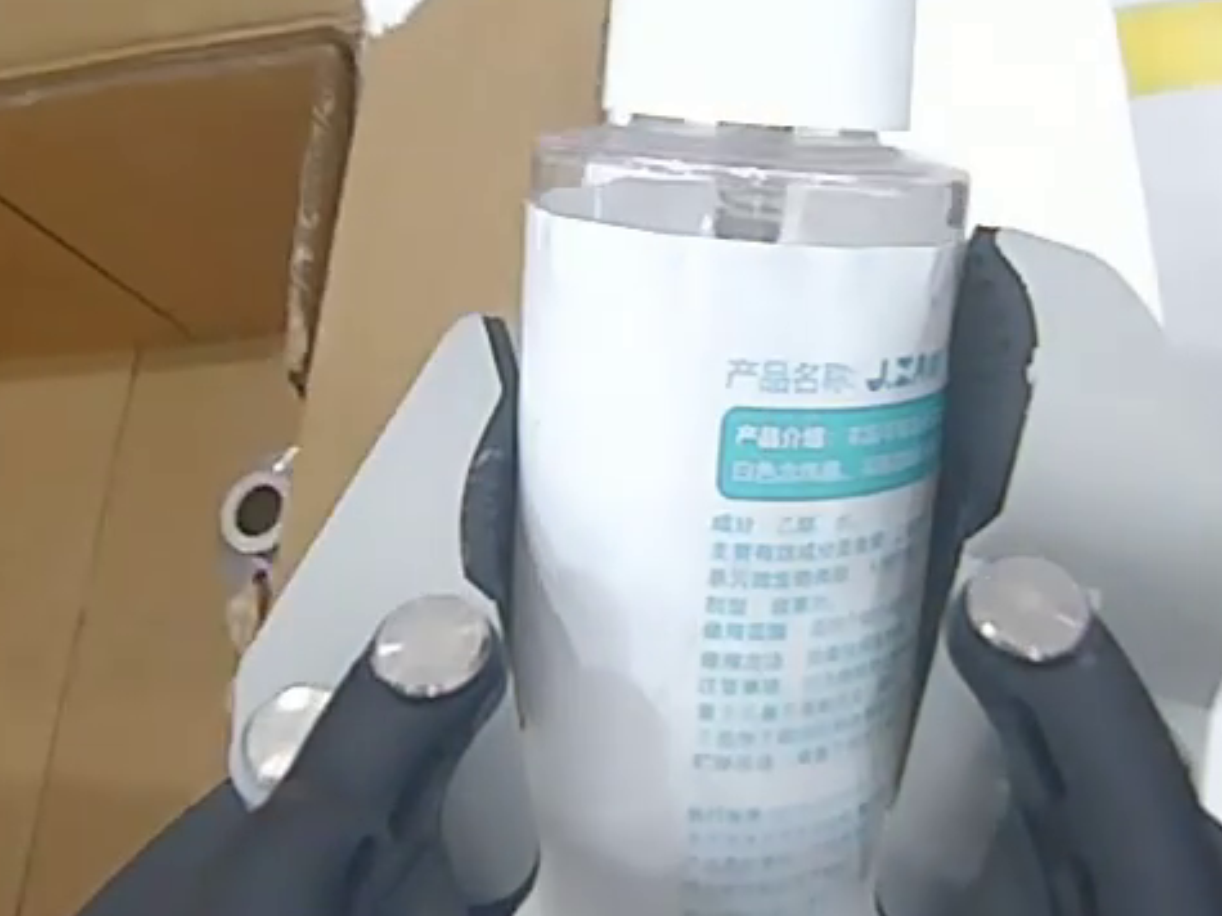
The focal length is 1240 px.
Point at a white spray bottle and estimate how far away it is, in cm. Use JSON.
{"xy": [737, 256], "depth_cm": 9.9}
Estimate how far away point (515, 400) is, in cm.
11.7
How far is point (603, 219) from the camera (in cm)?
10.2
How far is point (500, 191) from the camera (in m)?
0.233
